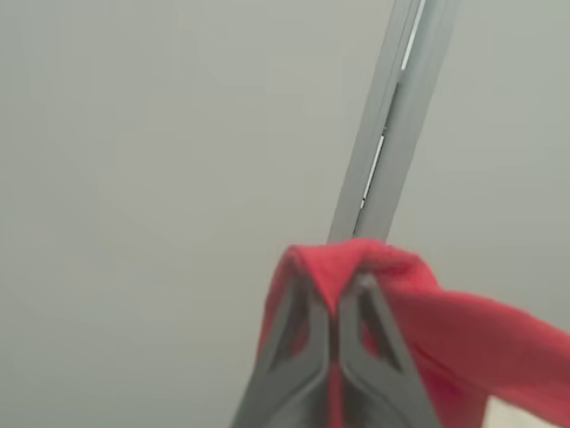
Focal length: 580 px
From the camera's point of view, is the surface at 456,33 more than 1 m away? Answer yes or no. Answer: No
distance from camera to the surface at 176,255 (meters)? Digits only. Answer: 0.622
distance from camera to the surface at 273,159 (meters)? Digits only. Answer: 0.621
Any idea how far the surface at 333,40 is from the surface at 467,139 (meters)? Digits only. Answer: 0.198
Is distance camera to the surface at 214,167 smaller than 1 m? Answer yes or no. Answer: Yes
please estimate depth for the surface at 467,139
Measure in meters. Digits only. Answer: 0.668
